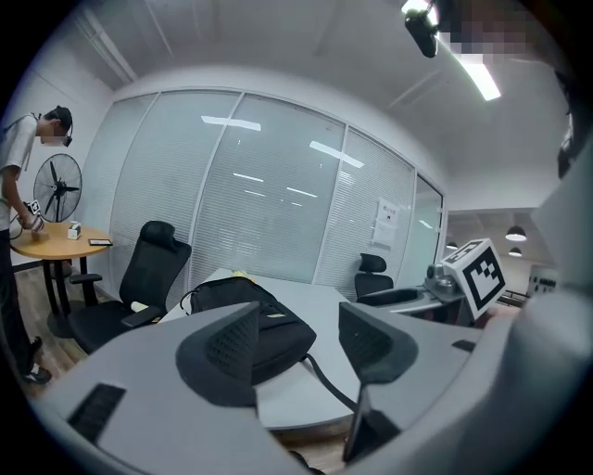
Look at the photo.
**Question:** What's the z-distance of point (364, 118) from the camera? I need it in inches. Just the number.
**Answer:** 48.7

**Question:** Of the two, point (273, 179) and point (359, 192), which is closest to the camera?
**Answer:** point (273, 179)

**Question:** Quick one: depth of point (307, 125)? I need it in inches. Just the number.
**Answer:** 43.8

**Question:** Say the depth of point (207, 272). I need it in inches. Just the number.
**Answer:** 40.2

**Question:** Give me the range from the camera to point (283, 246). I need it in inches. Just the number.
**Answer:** 44.9

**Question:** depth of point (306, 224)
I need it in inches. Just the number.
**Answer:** 46.0

